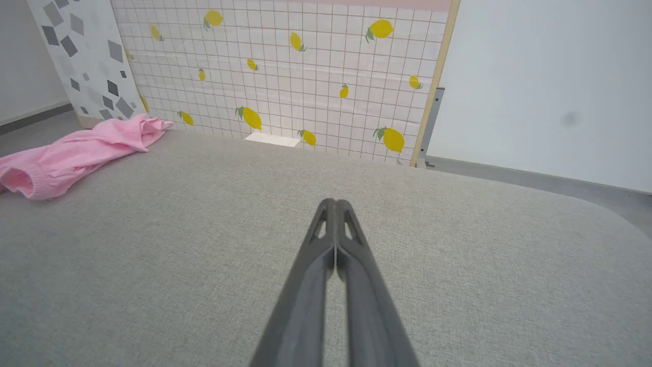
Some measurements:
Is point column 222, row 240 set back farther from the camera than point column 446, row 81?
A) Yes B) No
B
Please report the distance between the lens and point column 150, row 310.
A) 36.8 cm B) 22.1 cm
B
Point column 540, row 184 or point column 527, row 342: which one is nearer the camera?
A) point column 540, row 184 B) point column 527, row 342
B
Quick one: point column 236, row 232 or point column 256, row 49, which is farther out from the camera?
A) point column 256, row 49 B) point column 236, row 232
A
